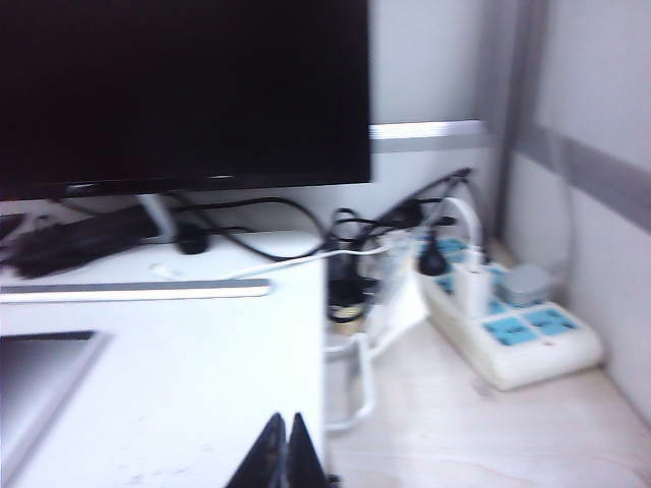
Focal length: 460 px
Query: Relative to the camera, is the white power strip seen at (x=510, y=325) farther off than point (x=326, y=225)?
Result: nope
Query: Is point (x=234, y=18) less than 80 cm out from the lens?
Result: yep
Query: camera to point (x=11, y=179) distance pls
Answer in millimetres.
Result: 433 mm
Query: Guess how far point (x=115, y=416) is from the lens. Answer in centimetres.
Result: 28.1 cm
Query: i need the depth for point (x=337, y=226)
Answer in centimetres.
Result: 57.4 cm
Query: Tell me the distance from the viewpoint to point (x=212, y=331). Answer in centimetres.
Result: 36.2 cm
